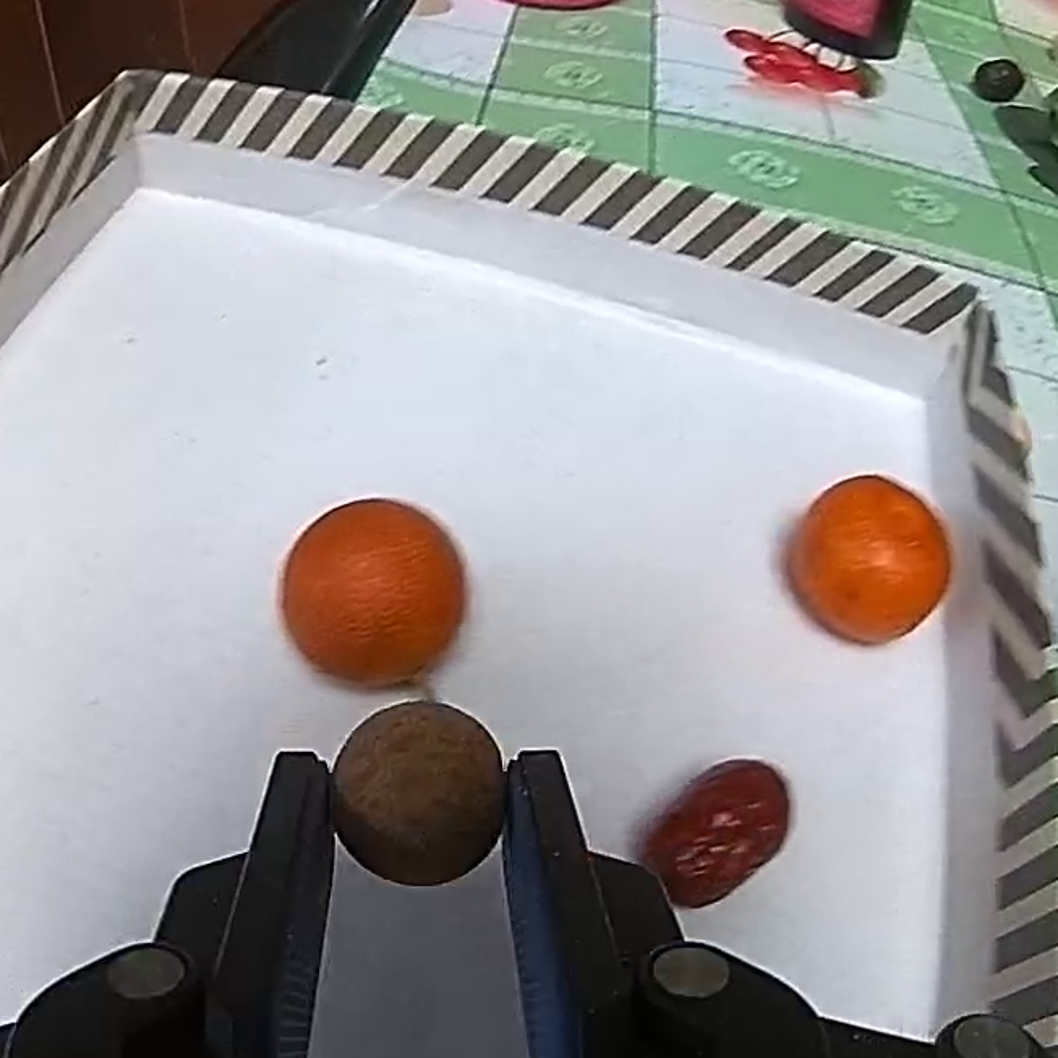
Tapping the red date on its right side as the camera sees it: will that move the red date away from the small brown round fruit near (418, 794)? No.
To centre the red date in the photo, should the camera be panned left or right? Right.
